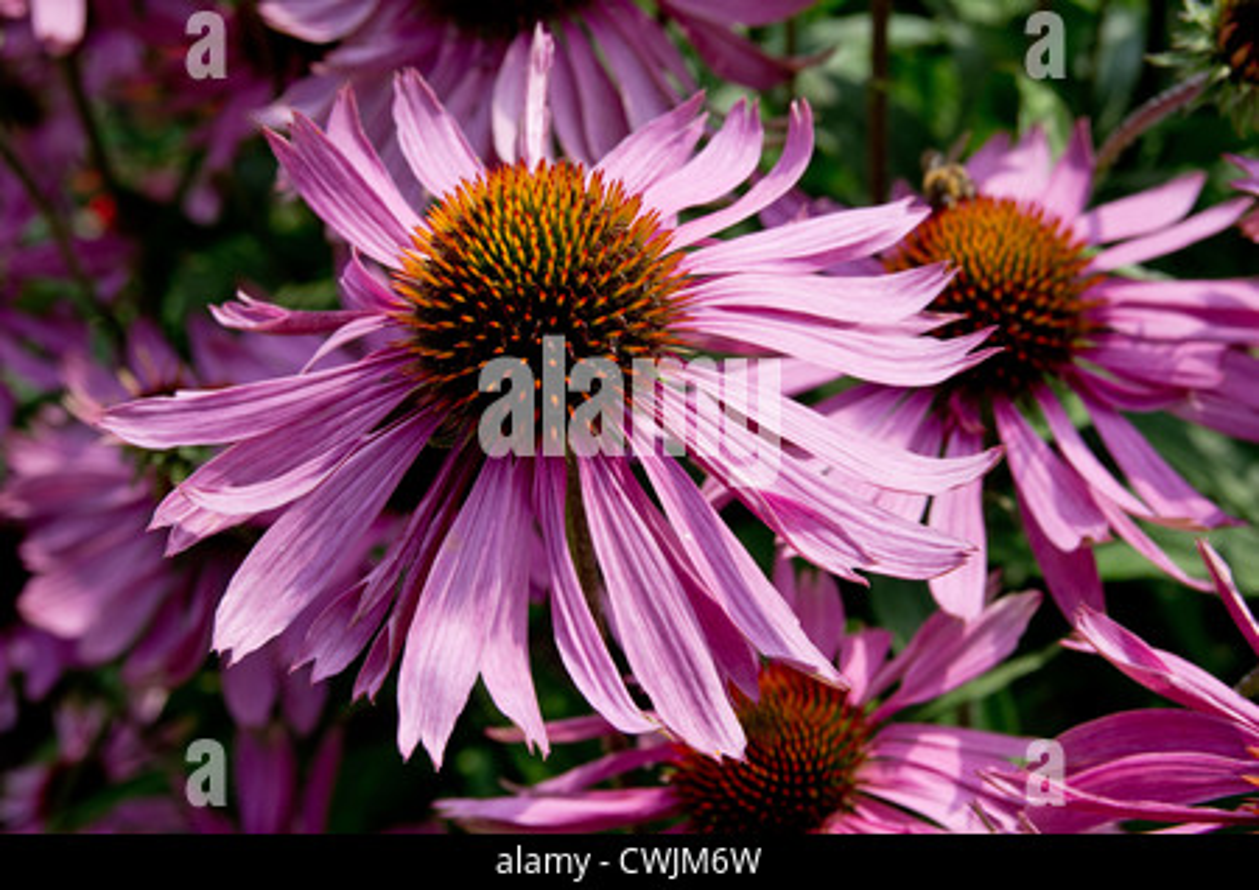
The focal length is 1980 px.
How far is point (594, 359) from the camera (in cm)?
22.2
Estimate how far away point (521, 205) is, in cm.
23.1
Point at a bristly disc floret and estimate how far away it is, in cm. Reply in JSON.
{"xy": [535, 278], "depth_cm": 22.6}
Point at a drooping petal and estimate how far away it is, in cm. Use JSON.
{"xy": [244, 407], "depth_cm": 22.0}
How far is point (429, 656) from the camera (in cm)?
20.6
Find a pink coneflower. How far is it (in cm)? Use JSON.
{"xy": [566, 496], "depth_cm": 22.2}
